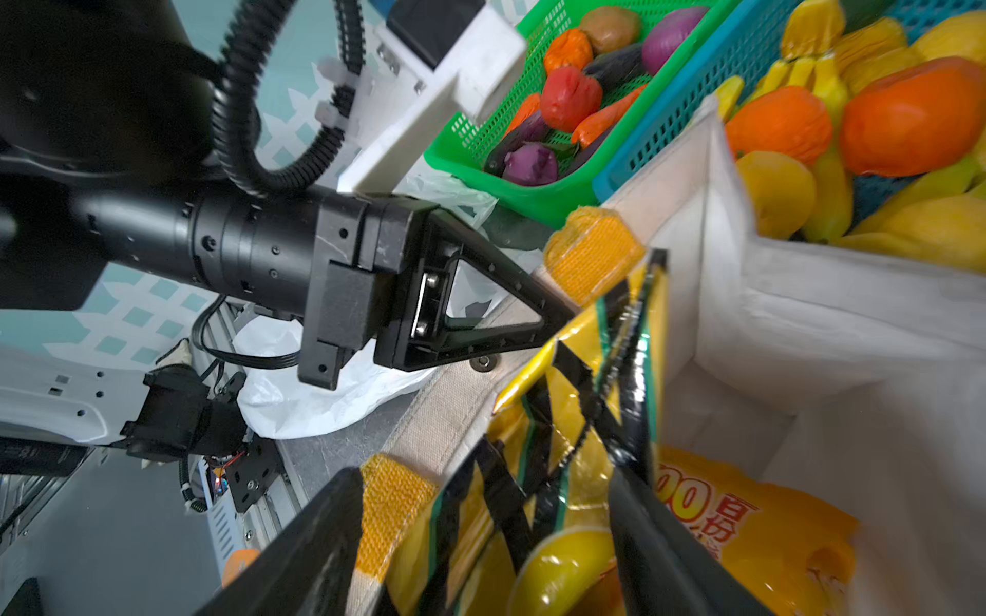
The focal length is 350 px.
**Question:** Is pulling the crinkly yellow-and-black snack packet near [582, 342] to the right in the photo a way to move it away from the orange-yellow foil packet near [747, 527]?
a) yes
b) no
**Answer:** b

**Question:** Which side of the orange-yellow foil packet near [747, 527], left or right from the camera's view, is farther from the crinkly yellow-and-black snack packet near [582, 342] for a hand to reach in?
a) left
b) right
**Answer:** b

